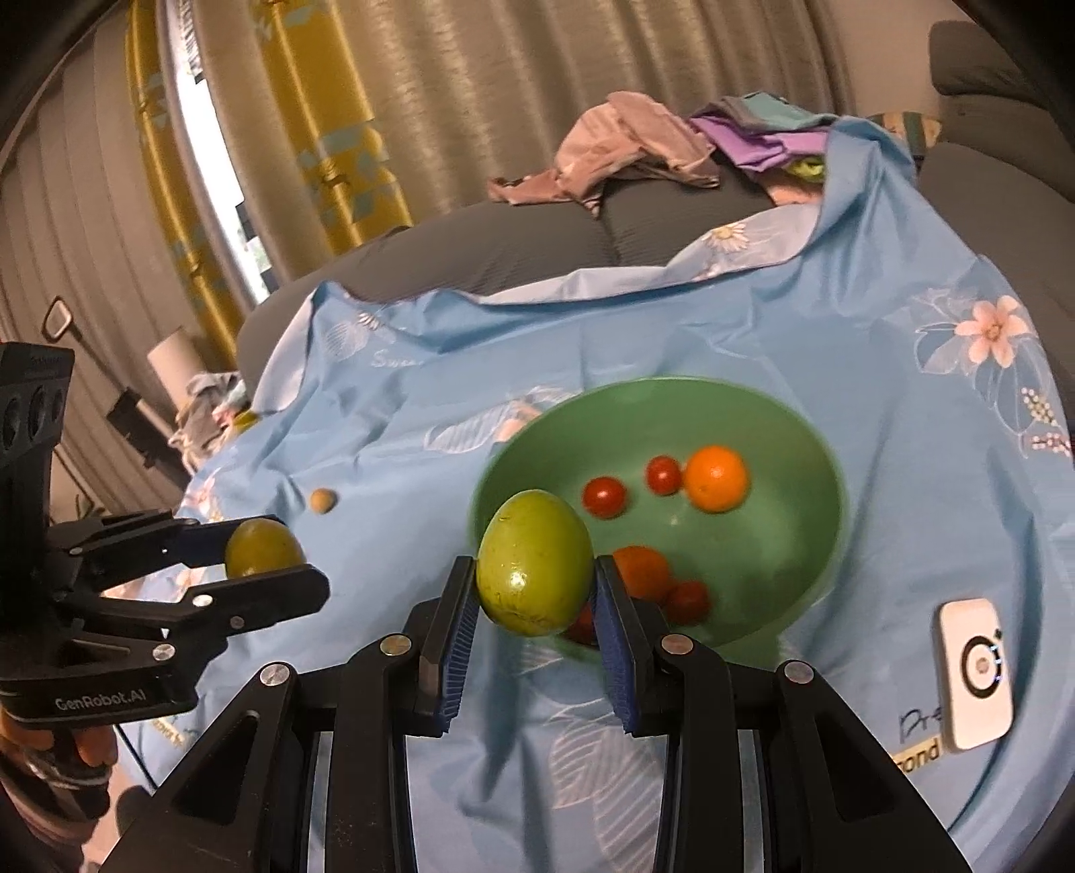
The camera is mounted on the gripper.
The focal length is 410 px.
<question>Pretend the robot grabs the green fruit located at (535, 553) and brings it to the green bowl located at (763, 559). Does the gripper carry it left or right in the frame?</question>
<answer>right</answer>
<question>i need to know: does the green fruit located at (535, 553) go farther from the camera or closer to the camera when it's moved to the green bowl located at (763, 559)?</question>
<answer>farther</answer>
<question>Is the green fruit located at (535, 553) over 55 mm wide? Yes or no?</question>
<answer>no</answer>
